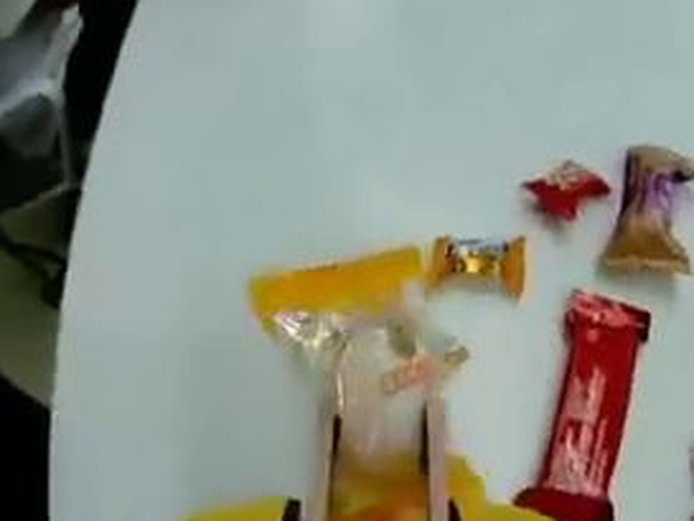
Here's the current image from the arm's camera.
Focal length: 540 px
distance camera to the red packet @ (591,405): 17.7 cm
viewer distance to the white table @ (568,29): 32.4 cm
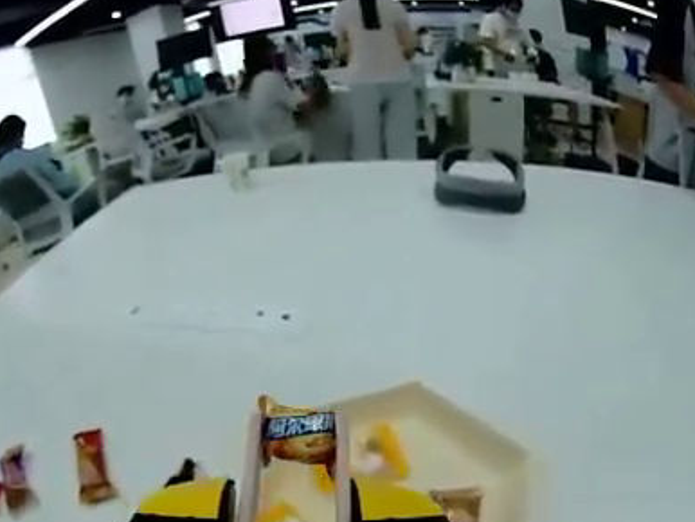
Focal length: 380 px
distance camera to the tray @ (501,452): 24.4 cm
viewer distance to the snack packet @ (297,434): 11.8 cm
